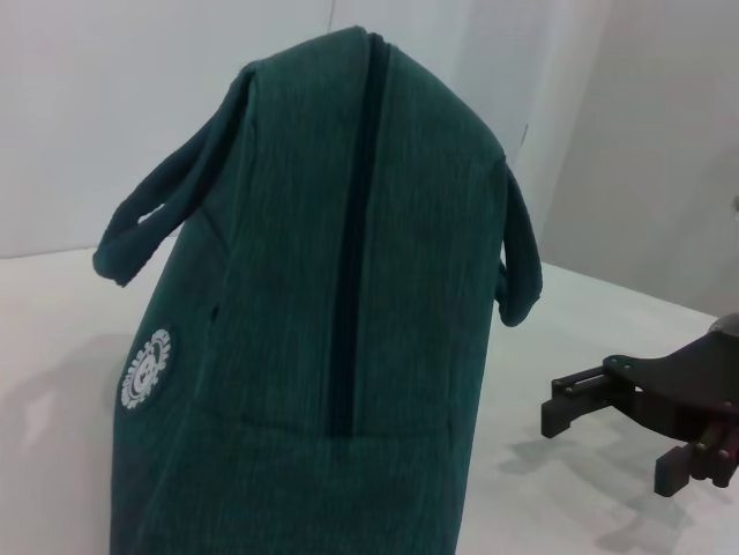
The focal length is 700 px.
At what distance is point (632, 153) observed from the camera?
1528 mm

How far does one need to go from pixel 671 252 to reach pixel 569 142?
324 mm

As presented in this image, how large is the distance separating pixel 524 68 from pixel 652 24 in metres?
0.44

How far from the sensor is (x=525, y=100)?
1270 millimetres

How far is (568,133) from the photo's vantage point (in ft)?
5.08

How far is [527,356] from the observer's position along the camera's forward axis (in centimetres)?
58.4

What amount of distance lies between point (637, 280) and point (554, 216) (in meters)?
0.23

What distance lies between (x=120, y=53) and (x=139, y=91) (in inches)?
1.38

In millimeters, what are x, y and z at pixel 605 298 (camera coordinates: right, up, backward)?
(284, -21, -824)

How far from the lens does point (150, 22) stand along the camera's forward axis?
55.0 cm

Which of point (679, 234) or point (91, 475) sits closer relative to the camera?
point (91, 475)

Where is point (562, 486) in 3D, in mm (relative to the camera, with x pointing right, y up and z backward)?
(114, -116, -402)

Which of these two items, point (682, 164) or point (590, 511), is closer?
point (590, 511)

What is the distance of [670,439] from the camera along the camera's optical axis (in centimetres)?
49.3

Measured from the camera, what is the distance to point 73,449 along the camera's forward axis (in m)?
0.33

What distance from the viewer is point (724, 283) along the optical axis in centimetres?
150.4

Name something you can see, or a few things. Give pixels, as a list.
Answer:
- bag [381,383]

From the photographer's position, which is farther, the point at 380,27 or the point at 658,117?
the point at 658,117
